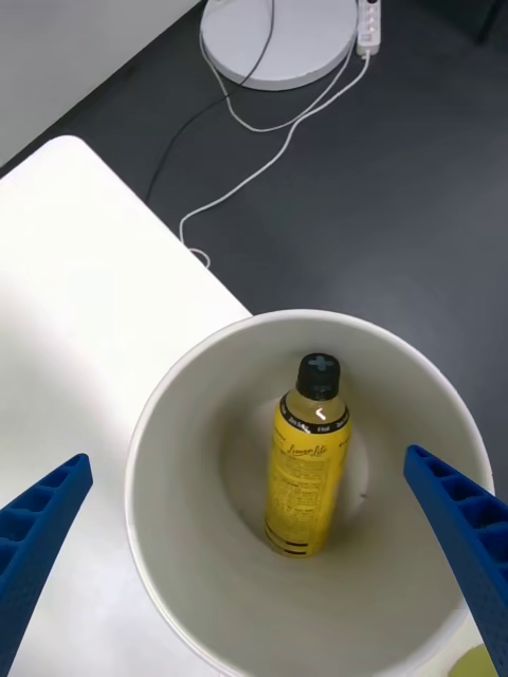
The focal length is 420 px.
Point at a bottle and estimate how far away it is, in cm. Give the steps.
Location: (309, 470)
Edges: (270, 450), (345, 459)
Size in pixels = √((345 - 270)² + (459 - 450)²) = 76 px
Real size ≈ 6.0 cm
Depth = focal length · real size / size in pixels = 420 · 6.0 / 76 = 33.2 cm
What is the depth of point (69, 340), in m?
0.516
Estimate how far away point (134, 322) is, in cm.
51.3
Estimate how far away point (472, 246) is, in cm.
123.6
